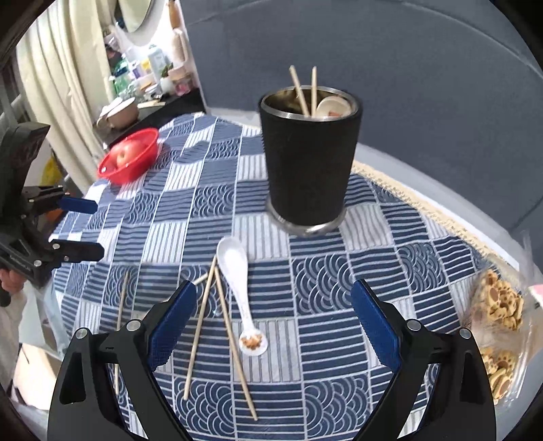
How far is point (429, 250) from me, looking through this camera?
24.1 centimeters or so.
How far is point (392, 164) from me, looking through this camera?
35.6 centimeters or so.
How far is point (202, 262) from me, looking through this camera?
27.1 centimeters or so.
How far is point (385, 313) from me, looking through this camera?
7.8 centimeters or so.
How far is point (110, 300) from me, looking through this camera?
23.9 centimeters or so.
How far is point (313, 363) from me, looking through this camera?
18.5 centimeters or so.
